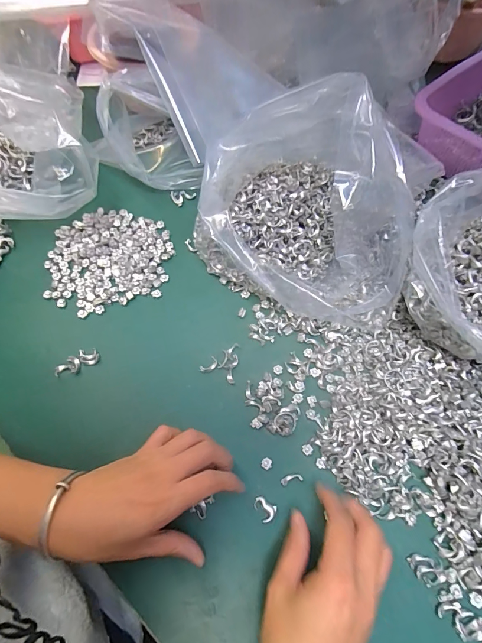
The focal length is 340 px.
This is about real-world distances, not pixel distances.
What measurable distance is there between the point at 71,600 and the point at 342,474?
0.226m

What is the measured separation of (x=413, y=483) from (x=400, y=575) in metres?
0.070

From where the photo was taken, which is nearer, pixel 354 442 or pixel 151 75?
pixel 354 442

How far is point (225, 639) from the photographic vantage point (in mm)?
255

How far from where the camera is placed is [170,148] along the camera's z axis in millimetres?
455

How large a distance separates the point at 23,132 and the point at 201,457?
1.220 feet

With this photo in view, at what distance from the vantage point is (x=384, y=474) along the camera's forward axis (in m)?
0.302

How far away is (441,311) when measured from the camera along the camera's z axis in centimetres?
30.9

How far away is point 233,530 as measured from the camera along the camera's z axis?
0.287 metres

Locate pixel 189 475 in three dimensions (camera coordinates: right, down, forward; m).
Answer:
(-0.038, 0.115, 0.258)

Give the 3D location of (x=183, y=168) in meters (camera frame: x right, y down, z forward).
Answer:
(-0.074, -0.196, 0.442)

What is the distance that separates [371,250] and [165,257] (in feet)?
0.774

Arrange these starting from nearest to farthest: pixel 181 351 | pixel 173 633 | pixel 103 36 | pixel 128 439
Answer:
1. pixel 173 633
2. pixel 128 439
3. pixel 181 351
4. pixel 103 36

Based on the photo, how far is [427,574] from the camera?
272mm

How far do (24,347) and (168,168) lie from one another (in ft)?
0.899

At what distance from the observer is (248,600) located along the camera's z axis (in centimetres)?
26.6

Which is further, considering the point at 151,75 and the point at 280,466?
the point at 151,75

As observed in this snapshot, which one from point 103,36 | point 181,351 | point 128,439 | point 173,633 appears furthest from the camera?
point 103,36

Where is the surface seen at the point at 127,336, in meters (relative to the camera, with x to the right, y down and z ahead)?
(-0.119, 0.016, 0.361)

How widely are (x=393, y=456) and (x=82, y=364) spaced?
30.6 cm

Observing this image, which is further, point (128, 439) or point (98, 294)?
point (98, 294)

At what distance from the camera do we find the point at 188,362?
13.76 inches

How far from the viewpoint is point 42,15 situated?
0.475 meters
